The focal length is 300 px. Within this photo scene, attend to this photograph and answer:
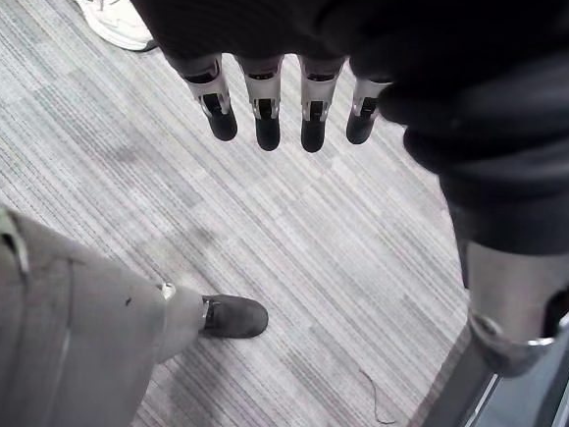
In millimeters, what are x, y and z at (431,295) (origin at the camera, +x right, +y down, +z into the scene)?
(325, 182, 641)

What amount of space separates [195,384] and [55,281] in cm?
42.1

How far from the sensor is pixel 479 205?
65mm

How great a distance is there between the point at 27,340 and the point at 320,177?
23.01 inches

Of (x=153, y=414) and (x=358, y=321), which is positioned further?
(x=358, y=321)

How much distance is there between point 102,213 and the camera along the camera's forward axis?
1.755 ft

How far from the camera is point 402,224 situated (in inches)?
26.80

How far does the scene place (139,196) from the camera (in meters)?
0.558

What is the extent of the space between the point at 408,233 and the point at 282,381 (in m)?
0.415

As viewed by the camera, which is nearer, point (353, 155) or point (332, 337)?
point (332, 337)

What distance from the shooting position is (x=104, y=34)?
24.71 inches

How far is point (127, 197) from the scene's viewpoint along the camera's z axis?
1.812 ft

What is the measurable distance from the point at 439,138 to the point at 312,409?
22.80 inches

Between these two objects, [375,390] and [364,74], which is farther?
[375,390]

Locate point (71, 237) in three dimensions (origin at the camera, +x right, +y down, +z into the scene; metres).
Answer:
(-0.350, 0.039, 0.512)

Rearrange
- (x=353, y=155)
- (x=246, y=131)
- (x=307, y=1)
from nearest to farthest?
(x=307, y=1) < (x=246, y=131) < (x=353, y=155)

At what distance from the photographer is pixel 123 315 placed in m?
0.196

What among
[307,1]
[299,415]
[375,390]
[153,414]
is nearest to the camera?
[307,1]

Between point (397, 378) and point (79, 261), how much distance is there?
1.955ft

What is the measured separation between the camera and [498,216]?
0.208ft

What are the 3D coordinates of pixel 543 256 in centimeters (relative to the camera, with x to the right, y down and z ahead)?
(5.8, 1.0, 6.4)

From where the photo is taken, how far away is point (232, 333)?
502 millimetres

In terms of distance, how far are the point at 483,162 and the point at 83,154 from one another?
646mm
